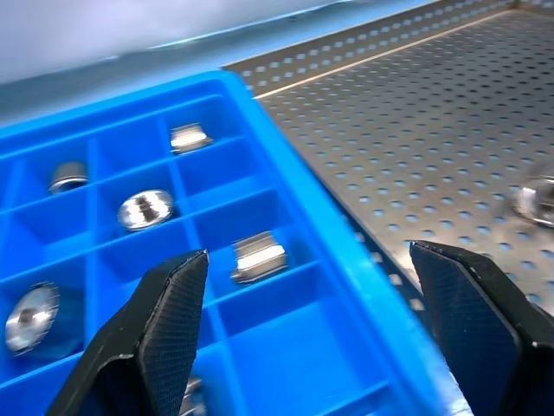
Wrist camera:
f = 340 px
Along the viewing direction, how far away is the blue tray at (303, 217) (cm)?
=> About 15.8 cm.
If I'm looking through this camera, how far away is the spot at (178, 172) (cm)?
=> Estimated at 21.9 cm.
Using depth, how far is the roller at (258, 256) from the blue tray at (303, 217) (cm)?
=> Close to 2.8 cm.
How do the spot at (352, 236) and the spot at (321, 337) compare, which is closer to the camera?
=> That would be the spot at (352, 236).
